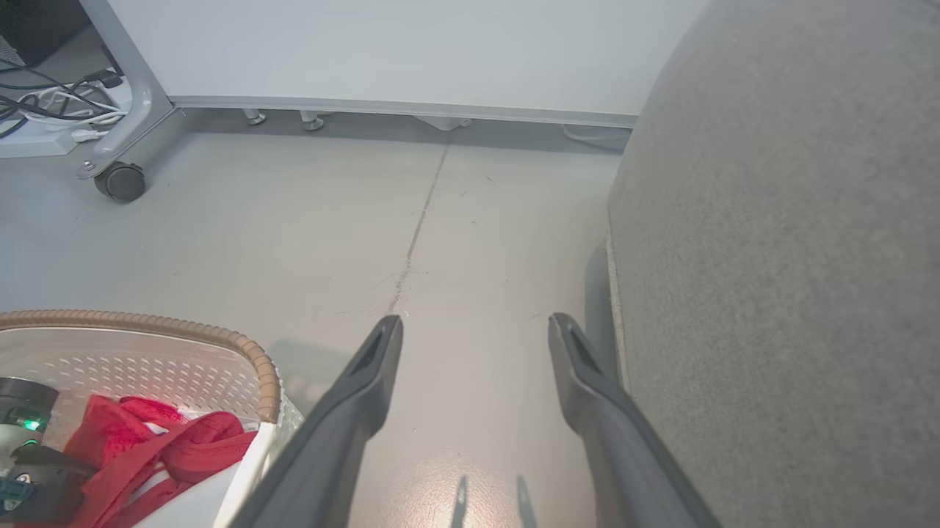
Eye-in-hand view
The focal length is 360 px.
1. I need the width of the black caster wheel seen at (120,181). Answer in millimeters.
About 61 mm
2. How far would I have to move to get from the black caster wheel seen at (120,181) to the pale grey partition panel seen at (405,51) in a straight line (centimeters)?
About 45.9 cm
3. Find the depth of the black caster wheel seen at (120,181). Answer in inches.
About 20.3 in
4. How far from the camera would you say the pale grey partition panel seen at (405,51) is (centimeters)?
About 49.6 cm
